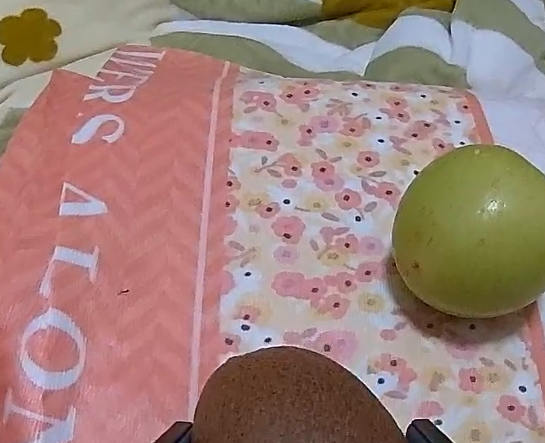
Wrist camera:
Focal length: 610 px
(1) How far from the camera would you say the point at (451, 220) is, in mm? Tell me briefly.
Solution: The point at (451, 220) has a depth from the camera of 166 mm.
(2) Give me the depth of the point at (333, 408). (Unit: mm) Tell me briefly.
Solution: Relative to the camera, the point at (333, 408) sits at a depth of 129 mm.
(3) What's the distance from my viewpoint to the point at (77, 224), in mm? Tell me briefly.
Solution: From the viewpoint of this photo, the point at (77, 224) is 196 mm away.
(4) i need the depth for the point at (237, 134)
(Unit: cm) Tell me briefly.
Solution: The distance from the camera to the point at (237, 134) is 23.6 cm.
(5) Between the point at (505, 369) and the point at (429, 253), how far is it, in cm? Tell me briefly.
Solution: The 3D distance between the point at (429, 253) and the point at (505, 369) comes to 4.9 cm.
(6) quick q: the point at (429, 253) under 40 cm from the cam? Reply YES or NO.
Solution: YES
